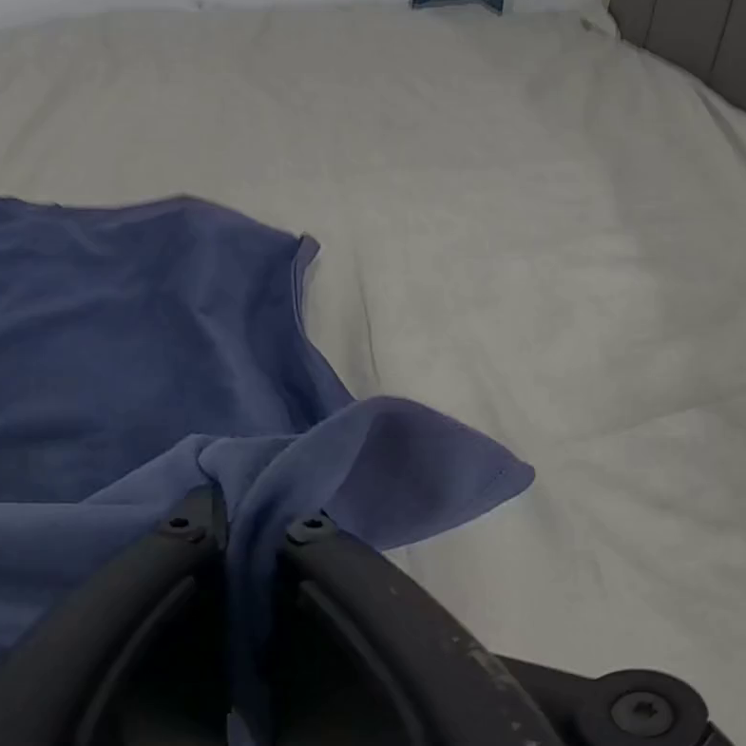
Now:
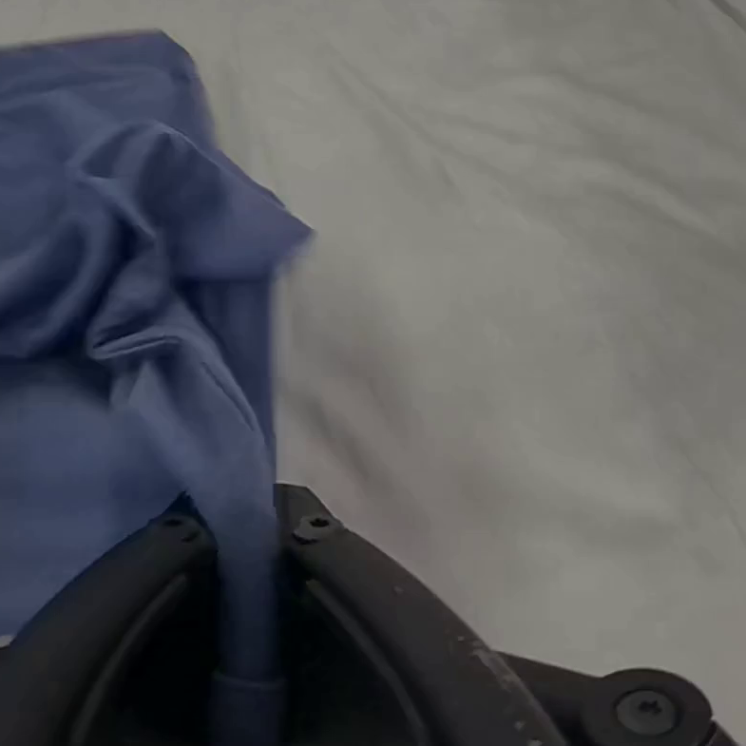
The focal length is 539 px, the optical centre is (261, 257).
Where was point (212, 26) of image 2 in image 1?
[334, 283]
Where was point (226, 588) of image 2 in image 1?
on the gripper
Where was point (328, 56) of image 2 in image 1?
[475, 371]
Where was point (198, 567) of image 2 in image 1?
on the gripper
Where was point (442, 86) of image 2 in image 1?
[597, 434]
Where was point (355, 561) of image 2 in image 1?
on the gripper
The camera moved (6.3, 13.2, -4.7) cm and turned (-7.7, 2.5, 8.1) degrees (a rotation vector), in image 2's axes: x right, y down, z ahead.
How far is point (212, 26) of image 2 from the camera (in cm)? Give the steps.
Match in image 1: (334, 283)
Lens distortion: too large to triangulate
Depth by eye ≈ 36.1 cm
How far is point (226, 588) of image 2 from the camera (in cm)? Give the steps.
Match in image 1: it moves with the camera, so can't triangulate
Depth by eye ≈ 8.2 cm
